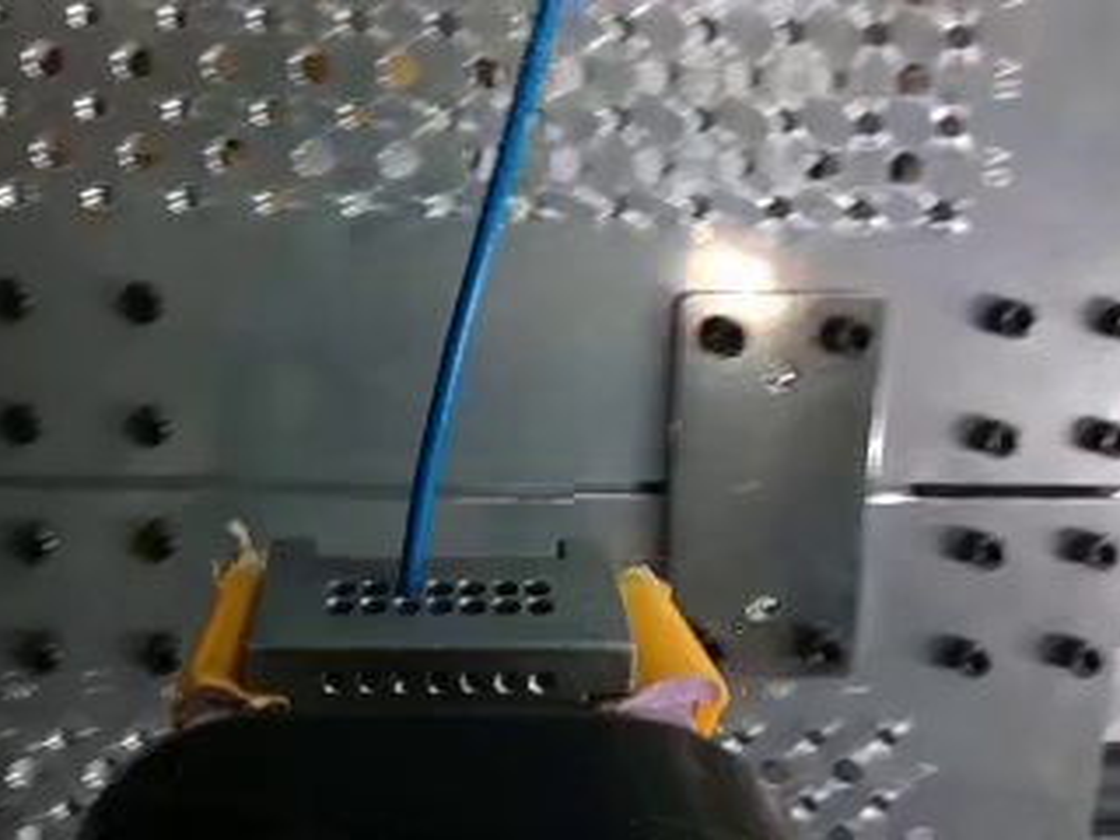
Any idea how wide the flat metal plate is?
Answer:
51 mm
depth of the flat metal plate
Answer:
263 mm
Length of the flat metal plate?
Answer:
99 mm
